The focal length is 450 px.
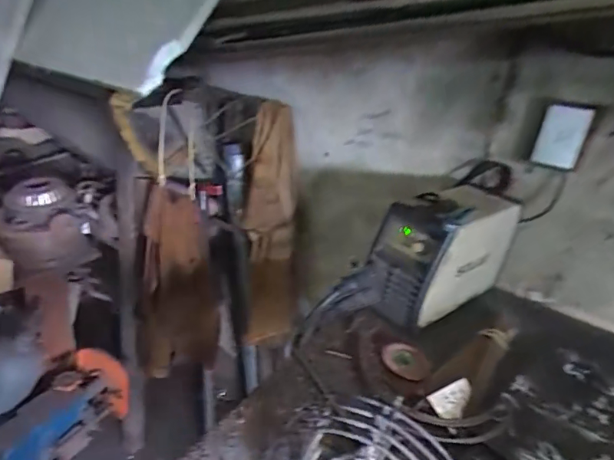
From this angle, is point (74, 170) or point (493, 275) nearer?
point (493, 275)

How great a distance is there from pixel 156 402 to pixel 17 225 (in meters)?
1.073

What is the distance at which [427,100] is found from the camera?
1.098m

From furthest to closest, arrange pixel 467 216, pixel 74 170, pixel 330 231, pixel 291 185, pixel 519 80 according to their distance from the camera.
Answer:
pixel 74 170 → pixel 330 231 → pixel 291 185 → pixel 519 80 → pixel 467 216

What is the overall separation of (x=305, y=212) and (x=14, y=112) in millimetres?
1124

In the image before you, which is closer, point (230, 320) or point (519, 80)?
point (519, 80)

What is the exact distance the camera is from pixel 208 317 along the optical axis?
1186 mm

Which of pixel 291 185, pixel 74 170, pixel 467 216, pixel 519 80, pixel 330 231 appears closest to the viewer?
pixel 467 216

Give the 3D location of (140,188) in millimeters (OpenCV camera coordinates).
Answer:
(-421, -105, 1100)

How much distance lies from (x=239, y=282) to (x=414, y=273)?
2.445ft

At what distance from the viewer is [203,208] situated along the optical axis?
52.88 inches

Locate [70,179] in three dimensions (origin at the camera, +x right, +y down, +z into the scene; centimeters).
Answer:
(-79.7, -17.2, 146.0)

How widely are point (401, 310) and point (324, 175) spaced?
1.515 feet

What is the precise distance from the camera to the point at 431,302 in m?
0.857

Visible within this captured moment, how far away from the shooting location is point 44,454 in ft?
3.593

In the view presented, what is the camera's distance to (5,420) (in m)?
1.050

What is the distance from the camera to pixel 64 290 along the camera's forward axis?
126.9 centimetres

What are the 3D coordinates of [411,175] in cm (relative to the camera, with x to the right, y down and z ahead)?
(26.2, -13.6, 115.1)

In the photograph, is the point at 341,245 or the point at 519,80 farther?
the point at 341,245

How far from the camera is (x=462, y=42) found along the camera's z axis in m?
0.945

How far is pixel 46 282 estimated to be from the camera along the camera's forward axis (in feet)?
4.126

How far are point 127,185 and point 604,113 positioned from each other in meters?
1.054

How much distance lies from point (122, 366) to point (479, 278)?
0.973m
